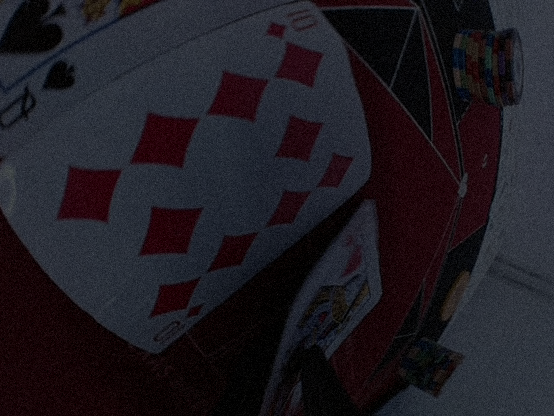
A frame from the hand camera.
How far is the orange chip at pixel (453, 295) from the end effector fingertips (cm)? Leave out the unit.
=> 18.7
